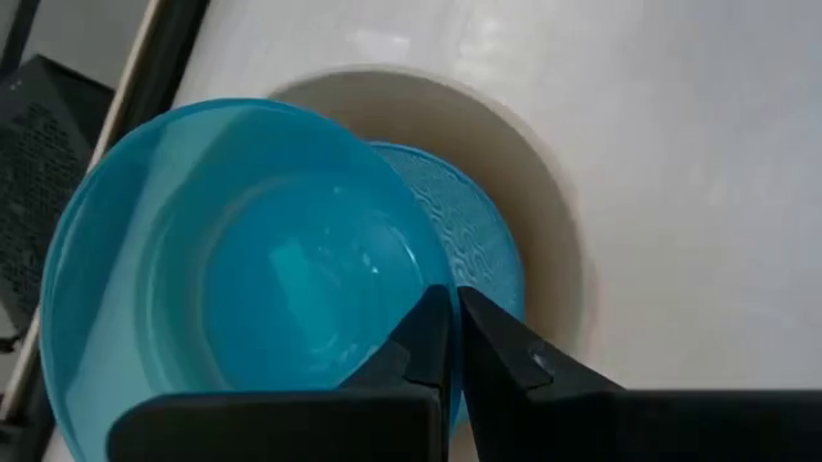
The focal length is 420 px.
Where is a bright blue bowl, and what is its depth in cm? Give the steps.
Position in the image: (247, 254)
Opposite edges: (42, 315), (413, 198)
Size in pixels = sqrt((413 - 42)**2 + (315 - 198)**2) = 389 px
Physical size ~ 11.5 cm
Depth = focal length * physical size / size in pixels = 420 * 11.5 / 389 = 12.4 cm
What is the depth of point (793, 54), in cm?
23.6
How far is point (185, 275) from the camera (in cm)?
13.8
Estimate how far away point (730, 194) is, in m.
0.231
